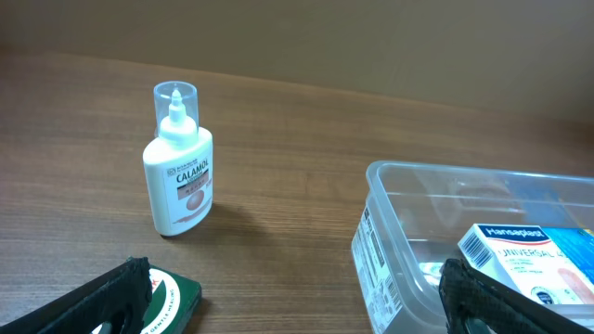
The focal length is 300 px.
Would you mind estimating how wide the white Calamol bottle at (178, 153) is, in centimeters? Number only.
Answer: 5.7
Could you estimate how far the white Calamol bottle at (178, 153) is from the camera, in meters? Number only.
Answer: 0.229
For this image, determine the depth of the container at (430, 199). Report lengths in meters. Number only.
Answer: 0.289
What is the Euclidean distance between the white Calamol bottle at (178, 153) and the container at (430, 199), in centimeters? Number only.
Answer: 23.0
